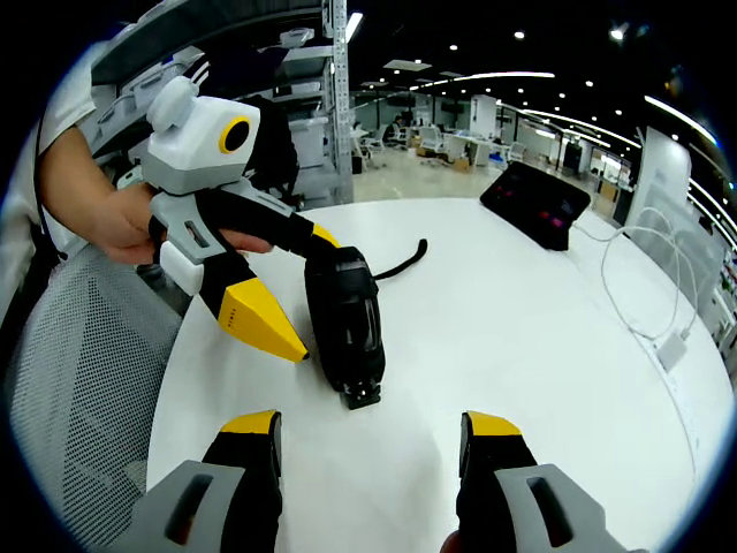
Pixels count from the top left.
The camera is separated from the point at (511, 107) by 357.5 centimeters.
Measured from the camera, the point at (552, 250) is 34.2 centimeters away.
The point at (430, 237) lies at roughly 35.6 centimeters from the camera.
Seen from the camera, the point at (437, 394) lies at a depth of 17.0 centimeters.
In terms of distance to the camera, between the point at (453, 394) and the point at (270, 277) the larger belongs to the point at (270, 277).
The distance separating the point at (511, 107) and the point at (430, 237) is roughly 603.5 centimeters.
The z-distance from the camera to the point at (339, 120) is 68.6 centimeters.
